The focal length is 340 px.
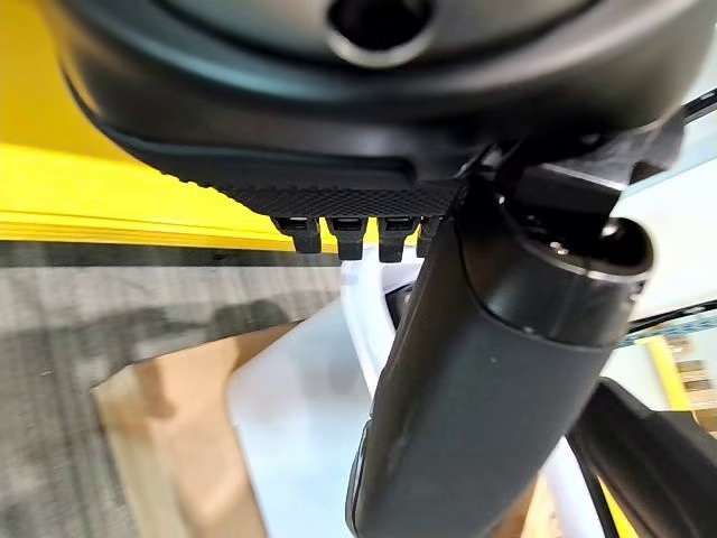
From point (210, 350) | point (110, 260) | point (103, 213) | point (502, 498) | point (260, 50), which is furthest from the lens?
point (110, 260)

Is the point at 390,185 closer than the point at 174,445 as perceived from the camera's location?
Yes

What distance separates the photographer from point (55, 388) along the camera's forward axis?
18.89 inches

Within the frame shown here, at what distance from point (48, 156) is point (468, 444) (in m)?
0.520

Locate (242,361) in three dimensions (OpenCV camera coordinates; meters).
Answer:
(-0.190, 0.111, 0.486)

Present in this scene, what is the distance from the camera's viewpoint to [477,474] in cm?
6.2

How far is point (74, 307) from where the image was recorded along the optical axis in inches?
20.60

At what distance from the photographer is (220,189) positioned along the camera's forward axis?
7.1cm

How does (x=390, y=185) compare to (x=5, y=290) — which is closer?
(x=390, y=185)

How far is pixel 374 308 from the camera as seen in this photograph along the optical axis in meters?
0.272

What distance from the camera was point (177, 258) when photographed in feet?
2.148

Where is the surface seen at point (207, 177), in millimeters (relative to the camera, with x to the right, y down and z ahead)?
(-32, -20, 65)

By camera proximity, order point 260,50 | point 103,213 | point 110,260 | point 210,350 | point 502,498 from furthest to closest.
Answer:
1. point 110,260
2. point 210,350
3. point 103,213
4. point 502,498
5. point 260,50

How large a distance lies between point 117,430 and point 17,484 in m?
0.121

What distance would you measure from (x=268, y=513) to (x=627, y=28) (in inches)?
21.35

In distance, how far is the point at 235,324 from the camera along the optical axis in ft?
2.279

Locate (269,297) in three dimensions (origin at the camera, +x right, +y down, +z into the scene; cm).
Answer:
(-24.1, 3.1, 77.2)

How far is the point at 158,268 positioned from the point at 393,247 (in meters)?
0.616

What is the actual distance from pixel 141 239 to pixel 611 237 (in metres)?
0.515

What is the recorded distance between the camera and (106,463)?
493 mm

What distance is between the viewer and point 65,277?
52.7 cm

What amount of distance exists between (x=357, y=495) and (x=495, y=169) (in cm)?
7.4

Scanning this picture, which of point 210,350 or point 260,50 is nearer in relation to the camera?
point 260,50
